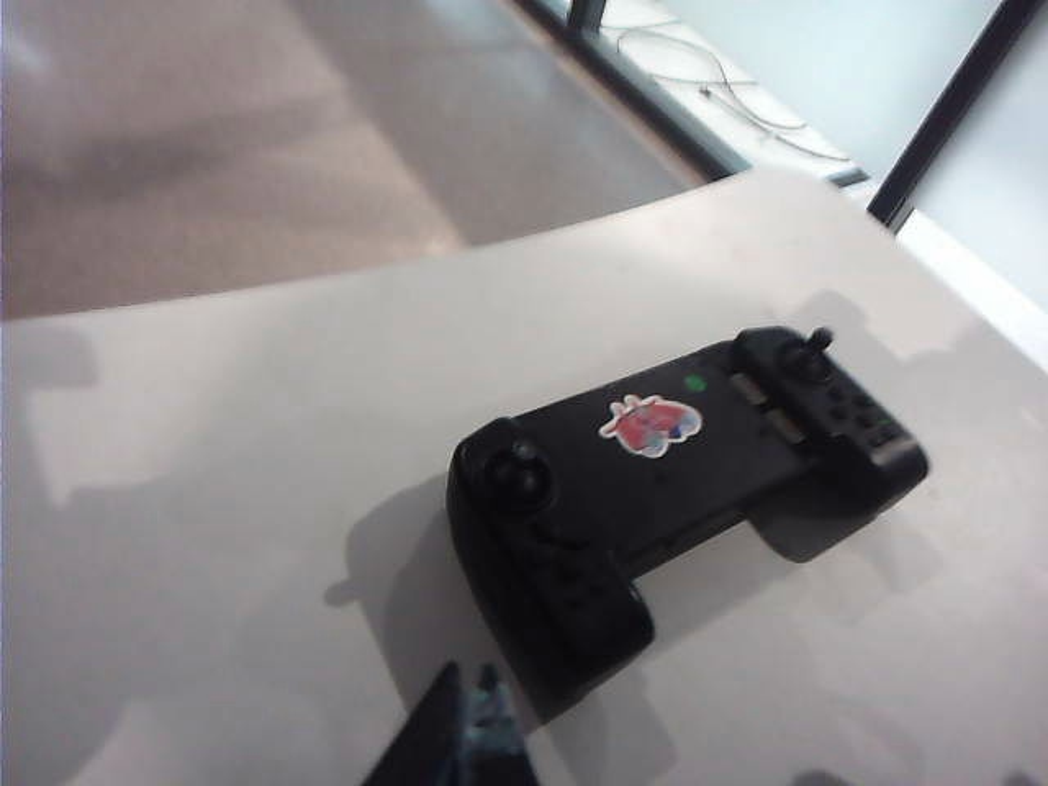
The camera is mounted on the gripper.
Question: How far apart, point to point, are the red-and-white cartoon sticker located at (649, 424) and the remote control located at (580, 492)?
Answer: Straight line: 5.6 centimetres.

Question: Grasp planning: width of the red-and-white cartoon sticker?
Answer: 3.5 centimetres or so.

